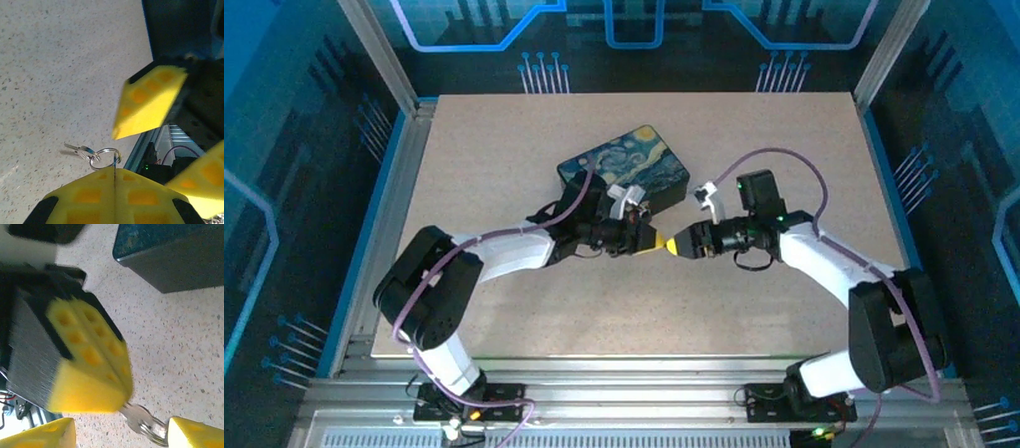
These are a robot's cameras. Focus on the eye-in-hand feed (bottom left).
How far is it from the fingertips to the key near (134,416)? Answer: 2 centimetres.
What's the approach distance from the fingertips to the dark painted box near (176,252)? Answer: 12 centimetres.
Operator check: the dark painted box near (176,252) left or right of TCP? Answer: Right.
